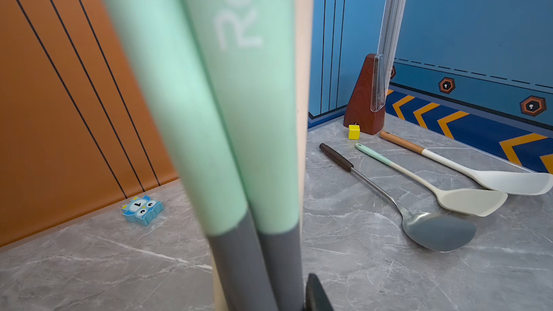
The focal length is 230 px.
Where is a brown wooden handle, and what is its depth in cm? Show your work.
Location: (386, 136)
Opposite edges: (380, 133), (422, 150)
Apparent span = √((422 - 380)² + (150 - 133)²) = 45 px
Actual span ≈ 11.7 cm
Distance = focal length × actual span / apparent span = 230 × 11.7 / 45 = 59.8 cm
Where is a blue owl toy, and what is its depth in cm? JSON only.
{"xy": [143, 209], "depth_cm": 45.3}
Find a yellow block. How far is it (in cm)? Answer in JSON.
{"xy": [354, 129], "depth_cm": 65.3}
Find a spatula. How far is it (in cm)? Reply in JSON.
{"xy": [527, 184], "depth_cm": 44.7}
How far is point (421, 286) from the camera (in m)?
0.33
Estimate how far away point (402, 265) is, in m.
0.36
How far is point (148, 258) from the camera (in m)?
0.39
